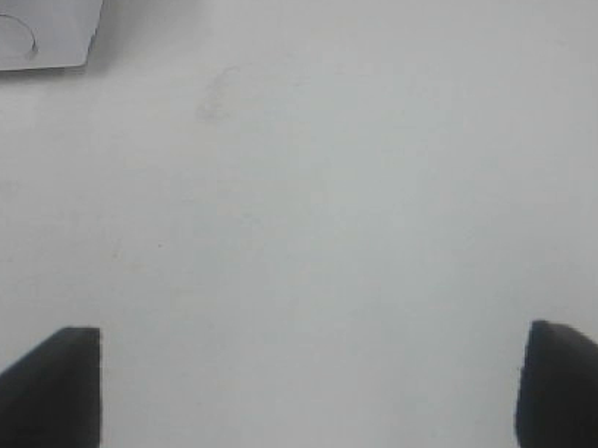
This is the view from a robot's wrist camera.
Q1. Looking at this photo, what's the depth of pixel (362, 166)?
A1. 467 mm

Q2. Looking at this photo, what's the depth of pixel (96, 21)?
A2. 529 mm

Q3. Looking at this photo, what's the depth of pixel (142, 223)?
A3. 444 mm

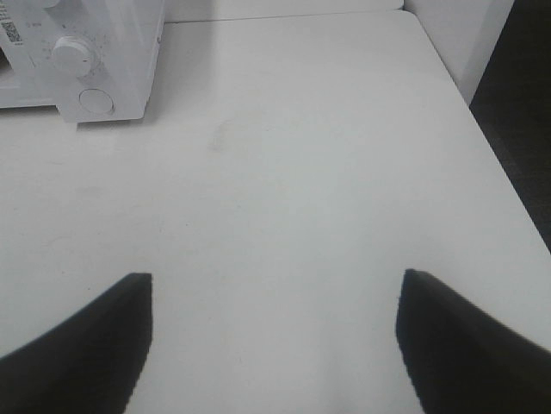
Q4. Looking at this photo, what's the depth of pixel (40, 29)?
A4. 417 mm

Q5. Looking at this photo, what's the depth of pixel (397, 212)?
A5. 436 mm

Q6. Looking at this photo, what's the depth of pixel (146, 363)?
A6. 347 mm

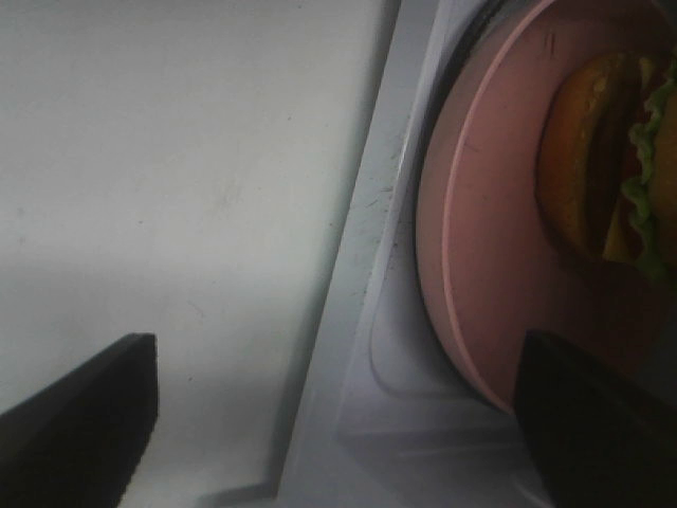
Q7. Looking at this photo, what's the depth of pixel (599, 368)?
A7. 100 mm

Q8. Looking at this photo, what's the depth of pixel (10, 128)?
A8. 186 mm

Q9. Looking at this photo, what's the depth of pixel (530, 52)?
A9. 264 mm

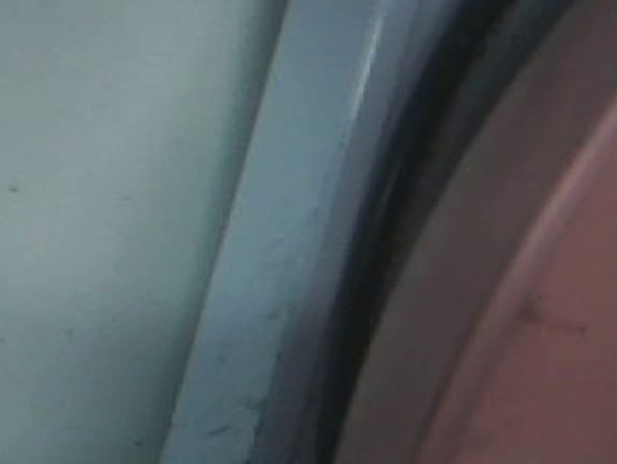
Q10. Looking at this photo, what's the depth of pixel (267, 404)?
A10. 179 mm

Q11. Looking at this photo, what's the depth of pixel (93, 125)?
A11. 204 mm

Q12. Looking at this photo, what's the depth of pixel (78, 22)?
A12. 200 mm

